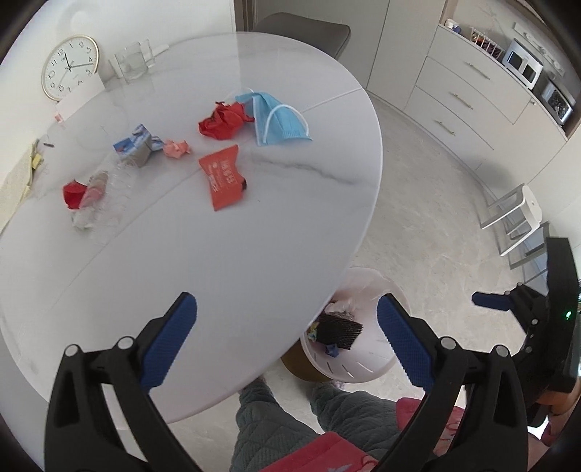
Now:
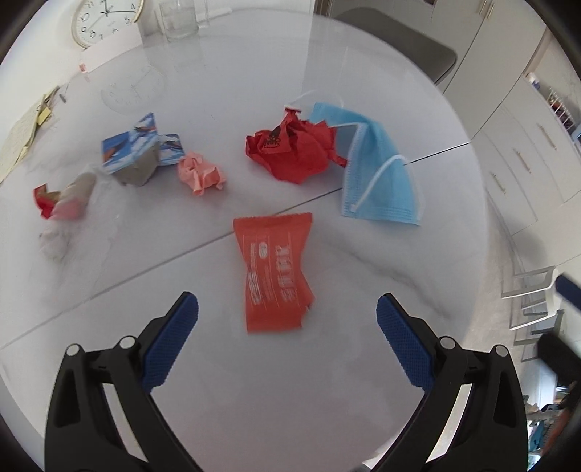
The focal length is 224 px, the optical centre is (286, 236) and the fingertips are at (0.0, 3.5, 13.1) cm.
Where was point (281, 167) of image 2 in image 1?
[220, 133]
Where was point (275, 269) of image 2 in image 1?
[222, 170]
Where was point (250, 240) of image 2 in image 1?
[207, 164]
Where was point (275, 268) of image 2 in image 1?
[221, 169]
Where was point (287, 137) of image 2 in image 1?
[218, 116]
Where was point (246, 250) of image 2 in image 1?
[206, 168]
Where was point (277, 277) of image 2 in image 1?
[223, 172]
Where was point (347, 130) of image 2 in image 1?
[250, 102]
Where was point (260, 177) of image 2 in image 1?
[210, 142]
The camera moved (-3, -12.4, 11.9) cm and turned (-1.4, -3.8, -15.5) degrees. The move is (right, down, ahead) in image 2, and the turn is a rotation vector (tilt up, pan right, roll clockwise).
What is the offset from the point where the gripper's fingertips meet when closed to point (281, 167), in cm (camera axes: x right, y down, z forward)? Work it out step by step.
In image 1: (220, 133)
Lens distortion: too large to triangulate
Depth ≈ 18.5 cm
Right of the camera ≈ -0.4 cm
Down from the camera ≈ -5.9 cm
From the fingertips = (right, down, depth) − fingertips = (-0.4, -5.9, 18.5) − (0.0, 3.5, 13.1) = (-0.4, -9.4, 5.4) cm
Between the fingers? no
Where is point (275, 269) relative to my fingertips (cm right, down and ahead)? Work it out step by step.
In image 1: (222, 170)
Lens distortion: too large to triangulate
Depth ≈ 14.0 cm
Right of the camera = (x − centre x) × depth / focal length = (275 − 286) × 14.0 / 224 = -0.7 cm
Down from the camera = (y − centre y) × depth / focal length = (269 − 236) × 14.0 / 224 = 2.1 cm
From the fingertips = (right, down, depth) − fingertips = (-0.7, 2.1, 14.0) − (0.0, 3.5, 13.1) = (-0.7, -1.4, 0.9) cm
Between the fingers? maybe
